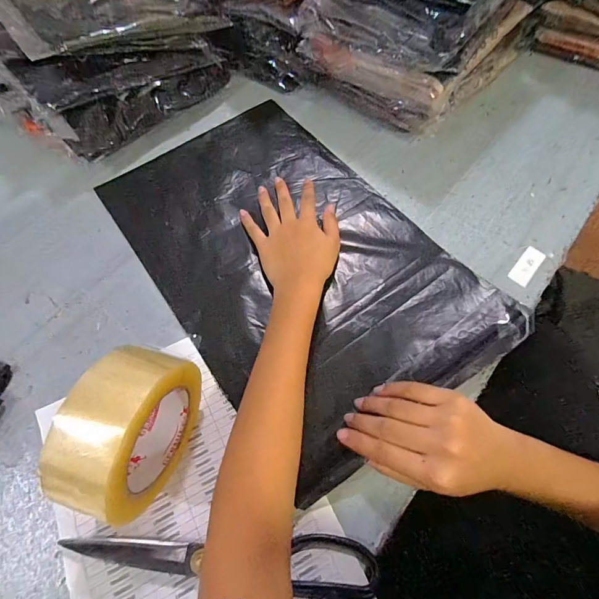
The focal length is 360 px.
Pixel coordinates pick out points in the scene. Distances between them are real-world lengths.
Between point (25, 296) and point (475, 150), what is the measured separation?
572 mm

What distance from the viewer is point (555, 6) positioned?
0.478 metres

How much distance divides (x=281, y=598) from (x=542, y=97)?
650mm

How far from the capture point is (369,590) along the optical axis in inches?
10.72

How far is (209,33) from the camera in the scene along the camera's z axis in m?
0.474

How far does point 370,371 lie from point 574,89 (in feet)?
1.670

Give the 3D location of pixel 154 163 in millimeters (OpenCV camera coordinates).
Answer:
(-192, -180, 474)

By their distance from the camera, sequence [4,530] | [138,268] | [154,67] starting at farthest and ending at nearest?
1. [154,67]
2. [138,268]
3. [4,530]

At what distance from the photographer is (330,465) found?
0.306m

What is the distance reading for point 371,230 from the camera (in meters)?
0.417

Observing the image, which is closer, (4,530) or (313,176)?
(4,530)

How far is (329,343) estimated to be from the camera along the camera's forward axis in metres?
0.361

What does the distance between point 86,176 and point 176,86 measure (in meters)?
0.165

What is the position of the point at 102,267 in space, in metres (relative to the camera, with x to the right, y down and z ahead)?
(-0.225, -0.037, 0.410)

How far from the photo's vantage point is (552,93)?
505 millimetres

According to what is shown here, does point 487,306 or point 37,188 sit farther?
point 37,188

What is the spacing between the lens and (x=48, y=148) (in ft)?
1.515

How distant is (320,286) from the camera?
0.355 metres

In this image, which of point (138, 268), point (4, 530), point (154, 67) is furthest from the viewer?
point (154, 67)

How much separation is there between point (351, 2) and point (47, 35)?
1.081ft

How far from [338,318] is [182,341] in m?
0.162

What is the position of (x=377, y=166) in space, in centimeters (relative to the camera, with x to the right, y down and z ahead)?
(10.0, -17.1, 46.0)

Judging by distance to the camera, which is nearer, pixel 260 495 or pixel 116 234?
pixel 260 495
